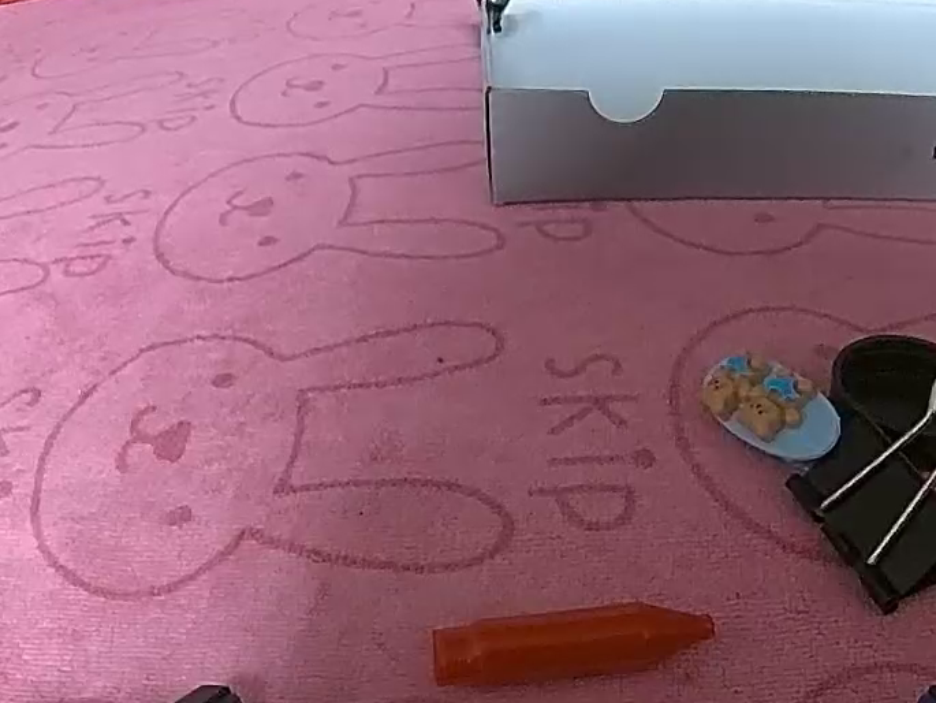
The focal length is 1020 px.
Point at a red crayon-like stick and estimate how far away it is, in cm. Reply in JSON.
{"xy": [616, 638], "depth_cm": 16.4}
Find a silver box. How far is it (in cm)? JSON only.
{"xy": [693, 51], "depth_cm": 38.8}
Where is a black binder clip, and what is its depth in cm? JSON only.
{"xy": [890, 525], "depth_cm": 18.1}
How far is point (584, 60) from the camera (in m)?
0.375
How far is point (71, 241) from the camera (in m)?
0.281
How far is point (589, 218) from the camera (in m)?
0.283
